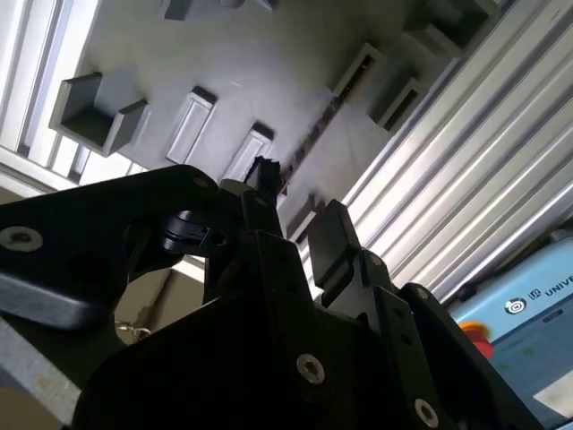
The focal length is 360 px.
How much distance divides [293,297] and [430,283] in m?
0.29

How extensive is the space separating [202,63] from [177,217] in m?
0.17

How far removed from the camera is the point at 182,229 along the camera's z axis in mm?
98

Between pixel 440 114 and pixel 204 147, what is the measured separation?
0.566 ft

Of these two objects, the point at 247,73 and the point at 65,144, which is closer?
the point at 247,73

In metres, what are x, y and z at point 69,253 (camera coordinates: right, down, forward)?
(-0.041, 0.008, 0.067)

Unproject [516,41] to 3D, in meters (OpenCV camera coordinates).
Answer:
(0.152, -0.114, 0.232)

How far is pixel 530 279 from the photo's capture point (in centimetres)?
28.5

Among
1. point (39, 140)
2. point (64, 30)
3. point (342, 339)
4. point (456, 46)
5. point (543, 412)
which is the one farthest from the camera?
point (543, 412)

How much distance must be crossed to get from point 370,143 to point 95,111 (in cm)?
19.7

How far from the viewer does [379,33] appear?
0.736ft

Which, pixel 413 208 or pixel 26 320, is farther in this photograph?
pixel 413 208

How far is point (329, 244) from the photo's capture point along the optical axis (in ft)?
0.44

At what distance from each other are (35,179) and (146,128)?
115mm

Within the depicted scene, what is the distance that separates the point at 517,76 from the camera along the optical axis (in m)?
0.24

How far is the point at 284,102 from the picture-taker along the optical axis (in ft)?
0.80

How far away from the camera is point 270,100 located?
244 millimetres

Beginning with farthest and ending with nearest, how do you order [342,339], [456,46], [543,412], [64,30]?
[543,412], [64,30], [456,46], [342,339]

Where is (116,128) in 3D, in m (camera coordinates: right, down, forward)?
(-0.104, -0.053, 0.217)

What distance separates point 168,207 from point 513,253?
0.32 meters

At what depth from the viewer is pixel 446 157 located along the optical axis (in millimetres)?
270

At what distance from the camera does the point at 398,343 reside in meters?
0.08

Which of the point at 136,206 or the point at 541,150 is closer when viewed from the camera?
the point at 136,206
